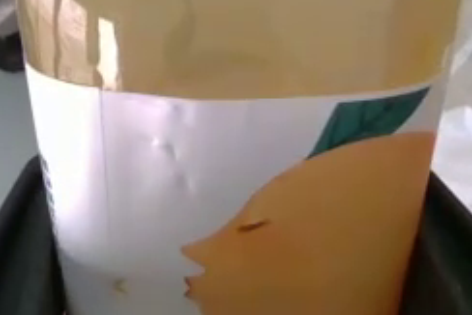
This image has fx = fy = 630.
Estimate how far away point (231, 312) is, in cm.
8.6
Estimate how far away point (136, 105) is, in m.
0.073
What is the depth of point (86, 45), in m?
0.074
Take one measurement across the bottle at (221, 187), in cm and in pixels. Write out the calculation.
Real size: about 5.3 cm
Edge pixels: (47, 187), (426, 187)
Size in the image = 426 - 47 = 379 px
